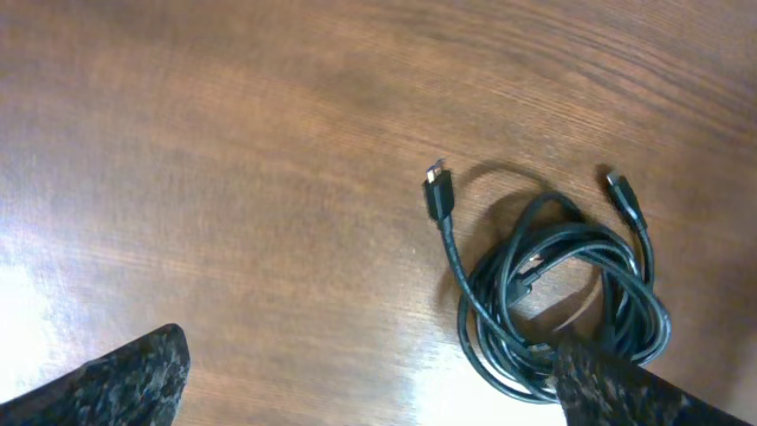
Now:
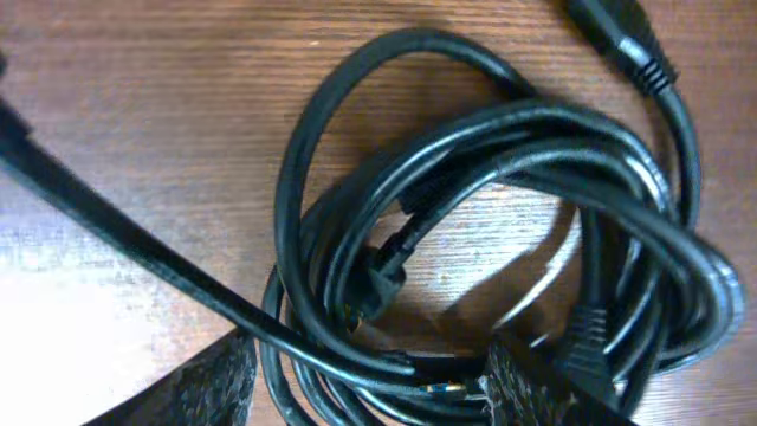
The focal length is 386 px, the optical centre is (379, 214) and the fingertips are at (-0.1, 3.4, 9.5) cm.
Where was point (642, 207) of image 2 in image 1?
[632, 276]
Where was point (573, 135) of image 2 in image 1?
[607, 240]
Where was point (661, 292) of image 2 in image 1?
[635, 323]
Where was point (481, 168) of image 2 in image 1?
[573, 247]
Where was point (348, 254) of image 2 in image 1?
[515, 271]
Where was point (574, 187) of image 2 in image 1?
[605, 262]
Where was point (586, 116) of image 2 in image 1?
[612, 233]
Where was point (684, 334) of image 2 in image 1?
[644, 345]
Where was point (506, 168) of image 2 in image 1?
[582, 249]
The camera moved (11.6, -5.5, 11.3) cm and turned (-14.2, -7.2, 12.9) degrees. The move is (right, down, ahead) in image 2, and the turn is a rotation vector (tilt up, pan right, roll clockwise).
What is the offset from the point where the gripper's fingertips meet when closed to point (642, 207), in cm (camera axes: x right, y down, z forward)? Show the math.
Same point in image 1: (632, 276)
Lens distortion: small
With the camera's turn undone = (632, 276) rotated by (14.2, 7.2, -12.9) degrees = (708, 111)
Shift in y = 111 − 207 = -96 px
Pixels from centre = 111 − 214 = -103 px
Depth = (focal length × move down − pixels from centre × move ahead) ÷ shift = (386 × (-5.5) − (-103) × 11.3) ÷ (-96) = (-2123 − (-1163.9)) ÷ (-96) = -959.1 ÷ (-96) = 10.0 cm
Right of the camera = (x − centre x) × depth ÷ focal length = (642 − 379) × 10.0 ÷ 386 = 6.8 cm
Down from the camera = (y − centre y) × depth ÷ focal length = (207 − 214) × 10.0 ÷ 386 = -0.2 cm
Offset = (right, down, depth) − fingertips = (6.8, -0.2, 10.0) − (-0.1, 3.4, 9.5) = (6.9, -3.6, 0.5) cm
Between the fingers? no
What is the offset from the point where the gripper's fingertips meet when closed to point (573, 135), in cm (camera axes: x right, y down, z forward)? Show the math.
Same point in image 1: (607, 240)
Lens distortion: small
With the camera's turn undone = (607, 240) rotated by (14.2, 7.2, -12.9) degrees = (676, 78)
Shift in x = 676 − 573 = 103 px
Pixels from centre = 676 − 379 = 297 px
Depth = (focal length × move right − pixels from centre × move ahead) ÷ shift = (386 × 11.6 − 297 × 11.3) ÷ 103 = (4477.6 − 3356.1) ÷ 103 = 1121.5 ÷ 103 = 10.9 cm
Right of the camera = (x − centre x) × depth ÷ focal length = (573 − 379) × 10.9 ÷ 386 = 5.5 cm
Down from the camera = (y − centre y) × depth ÷ focal length = (135 − 214) × 10.9 ÷ 386 = -2.2 cm
Offset = (right, down, depth) − fingertips = (5.5, -2.2, 10.9) − (-0.1, 3.4, 9.5) = (5.6, -5.6, 1.4) cm
Between the fingers? no
